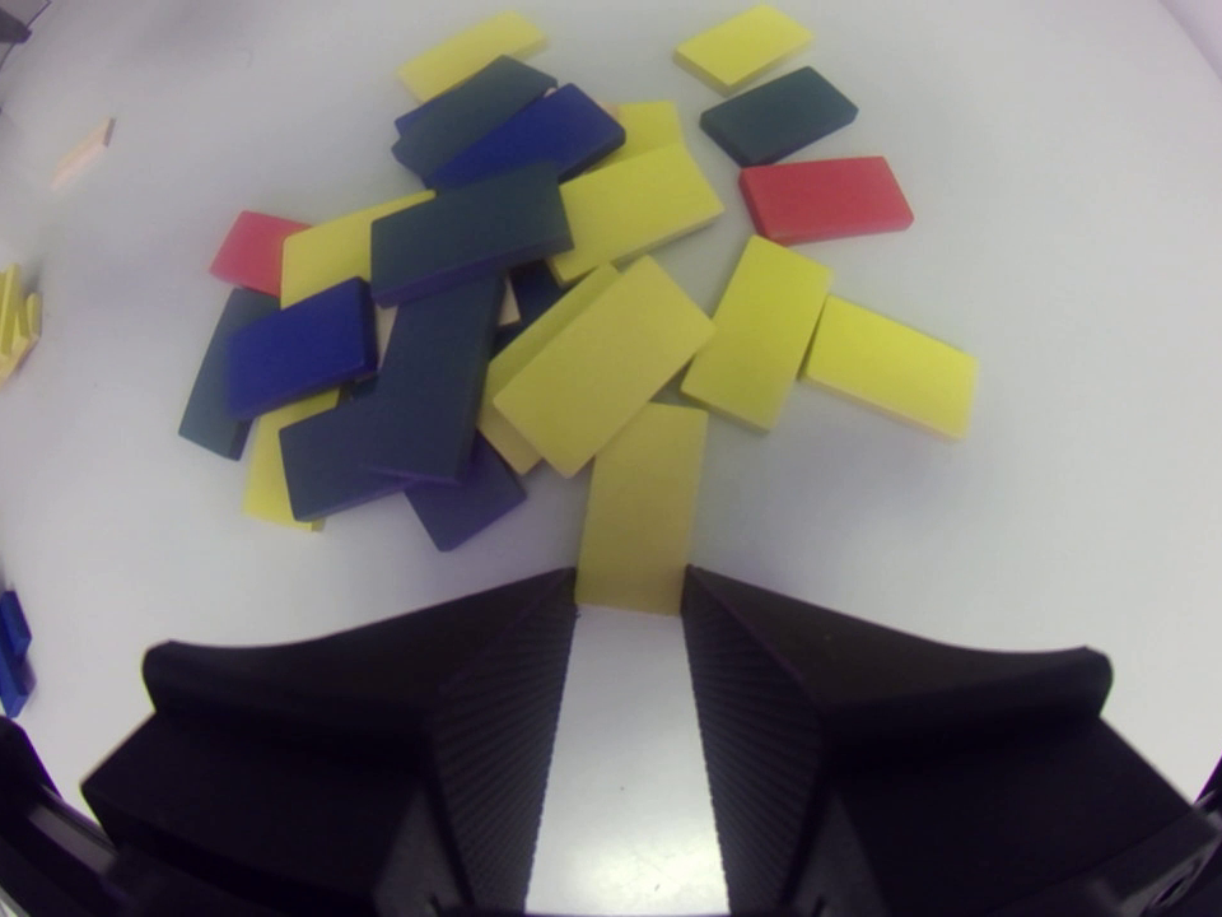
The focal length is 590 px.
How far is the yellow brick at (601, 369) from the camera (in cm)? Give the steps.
Physical size ≈ 4.2 cm
Endpoints: (528, 440), (683, 291)
Apparent size = √((683 - 528)² + (440 - 291)²) = 215 px
Distance from the camera = focal length × physical size / apparent size = 590 × 4.2 / 215 = 11.5 cm
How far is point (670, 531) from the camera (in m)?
0.123
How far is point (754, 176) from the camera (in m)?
0.129
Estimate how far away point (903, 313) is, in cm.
12.7
